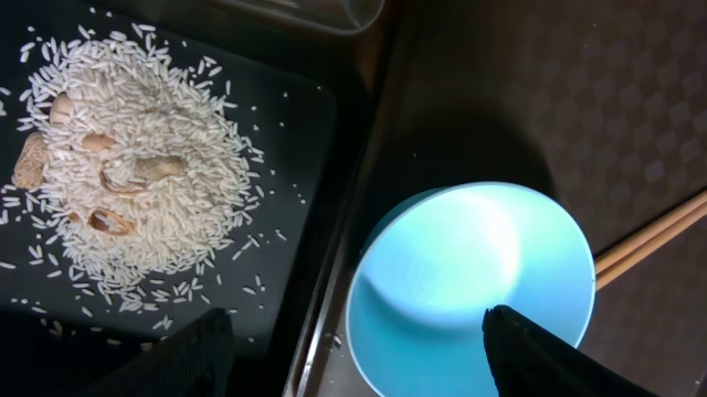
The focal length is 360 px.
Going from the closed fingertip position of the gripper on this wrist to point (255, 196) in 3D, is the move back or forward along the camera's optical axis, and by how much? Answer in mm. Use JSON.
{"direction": "forward", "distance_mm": 89}

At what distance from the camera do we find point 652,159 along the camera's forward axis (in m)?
0.212

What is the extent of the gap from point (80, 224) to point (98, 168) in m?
0.034

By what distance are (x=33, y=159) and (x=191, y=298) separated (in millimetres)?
98

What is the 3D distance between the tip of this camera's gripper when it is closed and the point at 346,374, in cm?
14.0

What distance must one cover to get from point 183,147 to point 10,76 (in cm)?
8.0

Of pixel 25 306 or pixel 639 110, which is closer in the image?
pixel 25 306

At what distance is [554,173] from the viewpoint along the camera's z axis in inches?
8.07

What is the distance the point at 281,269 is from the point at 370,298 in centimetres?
5.2

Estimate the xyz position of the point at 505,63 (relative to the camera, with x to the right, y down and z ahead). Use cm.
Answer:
(7.8, -7.1, 18.7)

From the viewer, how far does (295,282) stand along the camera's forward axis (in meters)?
0.198

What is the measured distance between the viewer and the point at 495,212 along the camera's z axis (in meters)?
0.195

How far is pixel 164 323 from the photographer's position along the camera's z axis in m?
0.193

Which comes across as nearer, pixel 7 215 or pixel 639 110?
pixel 7 215

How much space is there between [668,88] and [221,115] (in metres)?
0.247

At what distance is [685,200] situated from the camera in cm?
22.1

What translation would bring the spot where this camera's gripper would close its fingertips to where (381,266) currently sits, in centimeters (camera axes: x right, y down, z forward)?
(1.5, 0.4, 10.4)

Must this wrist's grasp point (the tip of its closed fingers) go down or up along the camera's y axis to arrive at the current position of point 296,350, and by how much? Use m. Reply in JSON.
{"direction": "down", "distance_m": 0.054}

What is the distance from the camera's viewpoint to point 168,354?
0.072 meters

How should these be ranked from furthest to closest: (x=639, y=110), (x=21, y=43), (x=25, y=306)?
(x=639, y=110) → (x=25, y=306) → (x=21, y=43)

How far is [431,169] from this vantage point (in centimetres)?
19.4

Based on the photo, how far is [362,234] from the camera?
0.197 metres

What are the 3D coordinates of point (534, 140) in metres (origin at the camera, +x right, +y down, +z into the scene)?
(0.099, -0.033, 0.199)

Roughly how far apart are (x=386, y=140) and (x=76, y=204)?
15.3cm

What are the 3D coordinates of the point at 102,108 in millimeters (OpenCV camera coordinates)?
(-112, -40, 156)

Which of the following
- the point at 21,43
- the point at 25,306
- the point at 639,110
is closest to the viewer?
the point at 21,43

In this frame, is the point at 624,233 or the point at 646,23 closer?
the point at 646,23
